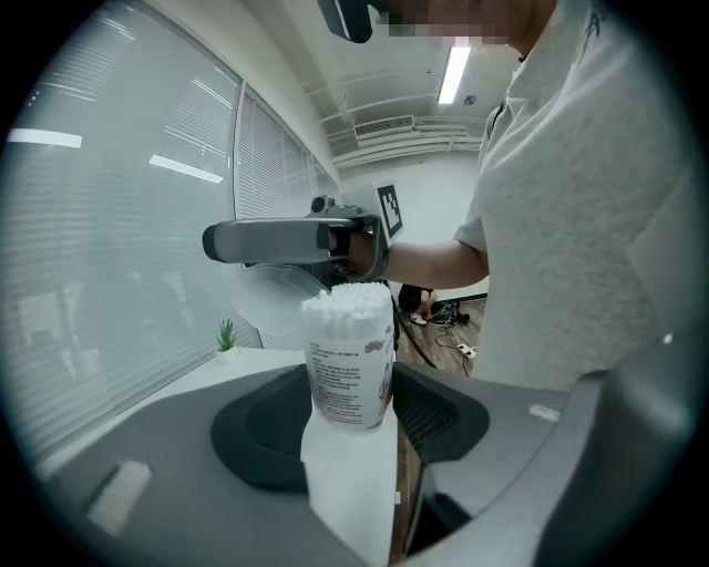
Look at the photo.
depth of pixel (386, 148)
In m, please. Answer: Looks like 2.148 meters.
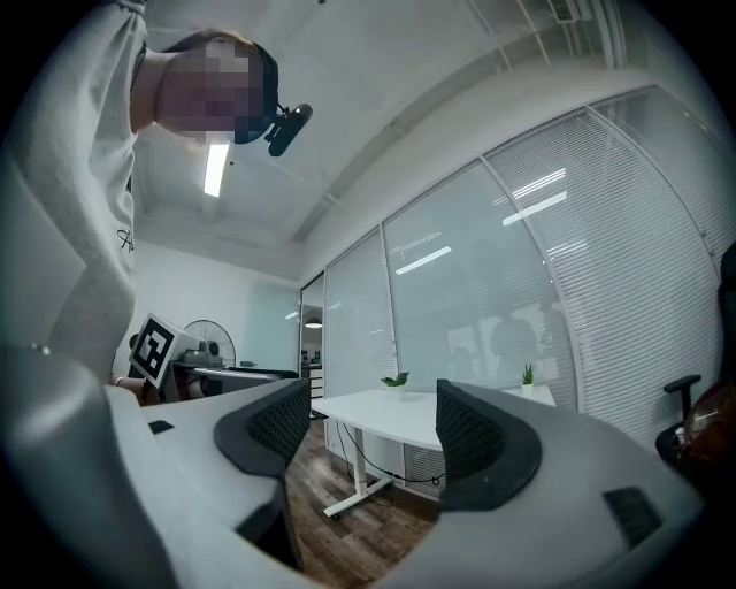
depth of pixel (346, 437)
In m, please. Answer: Looks like 1.363 meters.
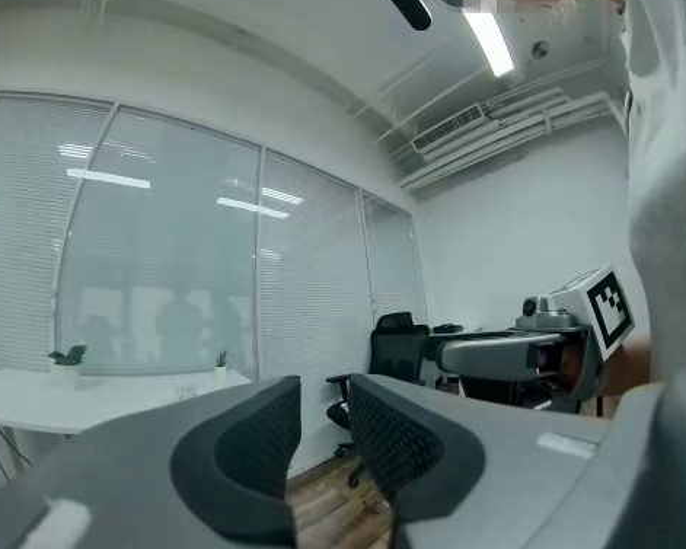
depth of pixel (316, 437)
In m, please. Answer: Looks like 1.322 meters.
